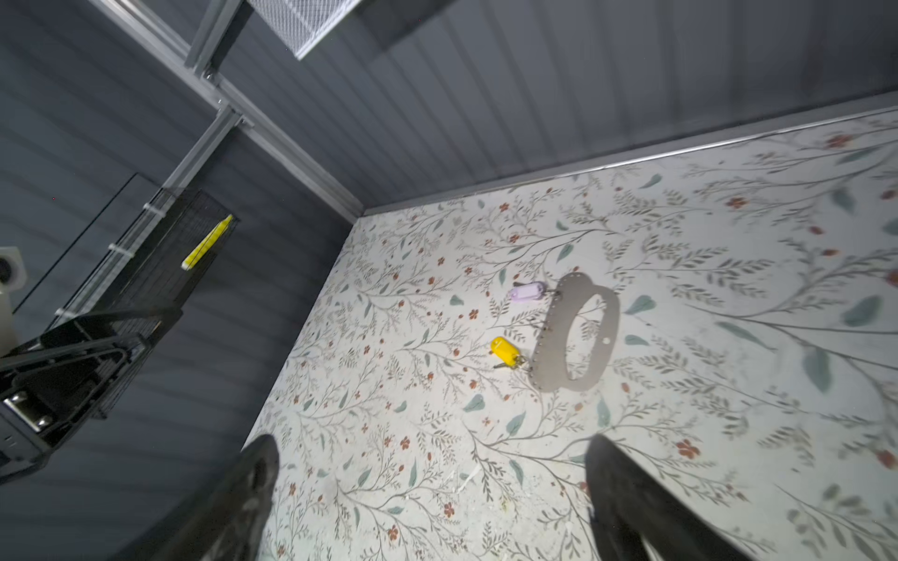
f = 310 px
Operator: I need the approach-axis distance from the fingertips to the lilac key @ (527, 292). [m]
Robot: 0.326 m along the approach axis.
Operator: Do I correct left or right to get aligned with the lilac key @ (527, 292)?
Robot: It's right for the lilac key @ (527, 292).
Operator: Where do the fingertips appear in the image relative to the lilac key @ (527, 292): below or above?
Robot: In the image, the fingertips are below the lilac key @ (527, 292).
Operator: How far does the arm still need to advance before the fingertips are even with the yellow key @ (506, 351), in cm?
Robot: 26.8 cm along the approach axis.
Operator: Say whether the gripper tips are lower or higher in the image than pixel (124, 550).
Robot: The gripper tips are higher in the image.
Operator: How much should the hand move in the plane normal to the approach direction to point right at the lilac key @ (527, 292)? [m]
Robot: In the gripper frame, pointing the fingers straight at the lilac key @ (527, 292) calls for a shift of 0.127 m to the right and 0.131 m down.
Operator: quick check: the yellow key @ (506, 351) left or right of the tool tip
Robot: From what I can see, right.
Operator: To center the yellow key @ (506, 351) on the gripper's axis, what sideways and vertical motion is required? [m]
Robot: Go 0.091 m to the right and 0.180 m down.
